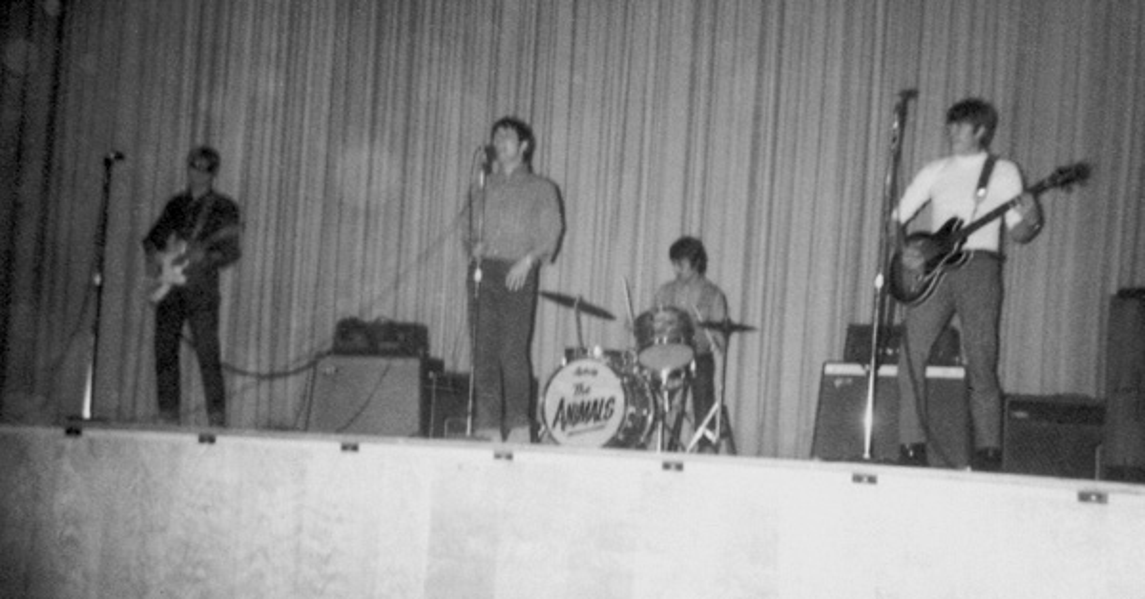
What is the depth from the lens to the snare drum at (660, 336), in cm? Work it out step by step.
Edges: (664, 307), (664, 372)
Real size parallel to the image plane ≈ 32.5 cm
Size in pixels = 372 - 307 = 65 px
Focal length ≈ 1070 px
Distance = focal length * real size / size in pixels = 1070 * 32.5 / 65 = 535.0 cm
